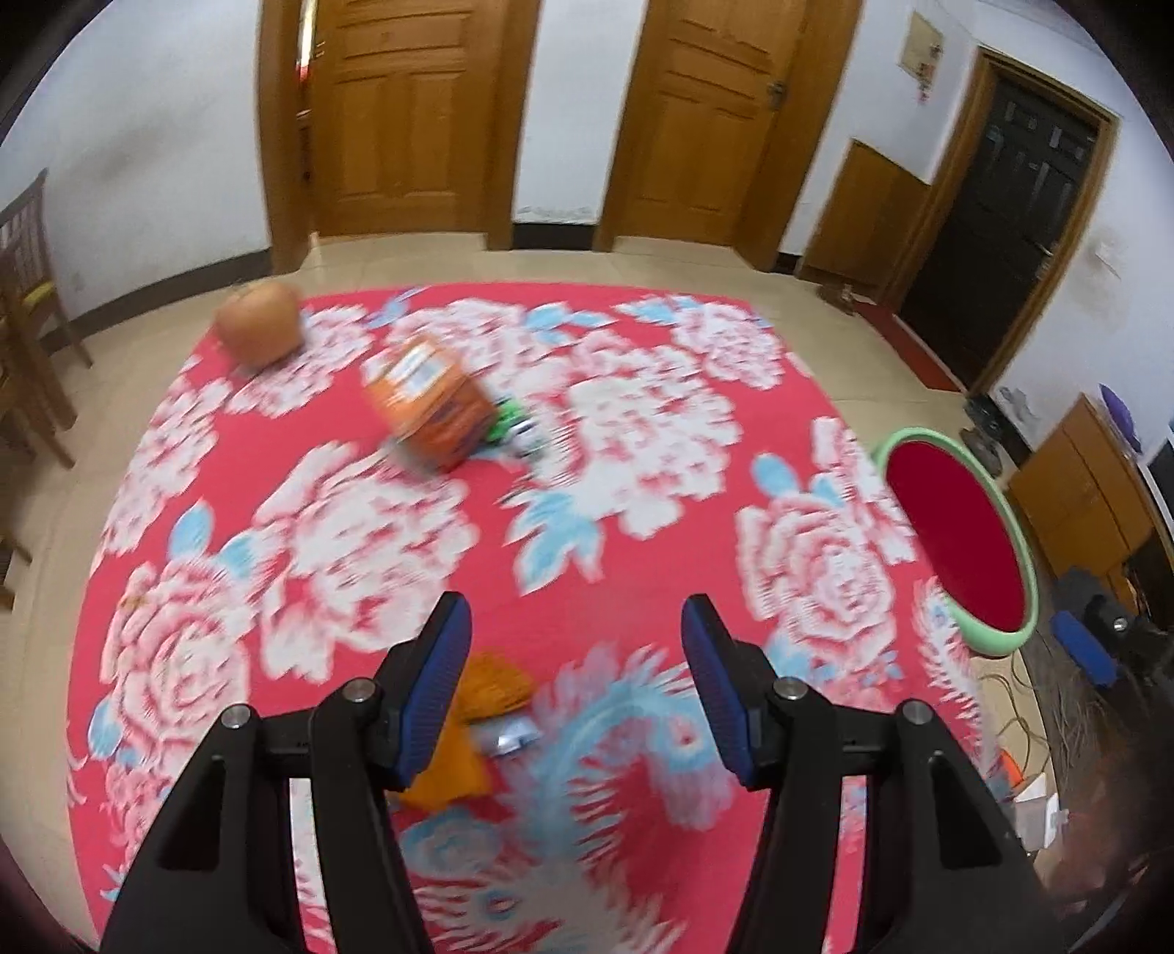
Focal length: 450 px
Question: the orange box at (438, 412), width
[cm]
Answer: approx. 4.3 cm

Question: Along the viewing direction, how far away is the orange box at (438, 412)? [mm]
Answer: approx. 197 mm

